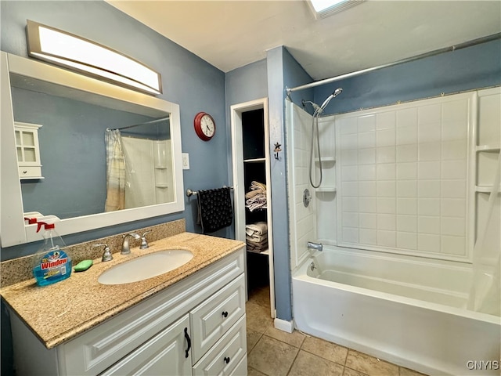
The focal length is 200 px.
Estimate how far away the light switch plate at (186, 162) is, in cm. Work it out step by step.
Edges: (185, 152), (186, 170)
True size: about 13.4 cm
Size in pixels = sqrt((186 - 185)^2 + (170 - 152)^2) = 18 px
Depth = focal length * true size / size in pixels = 200 * 13.4 / 18 = 148.9 cm
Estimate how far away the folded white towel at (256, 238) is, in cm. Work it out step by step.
Edges: (245, 238), (267, 238)
True size: about 21.2 cm
Size in pixels = 267 - 245 = 22 px
Depth = focal length * true size / size in pixels = 200 * 21.2 / 22 = 192.7 cm
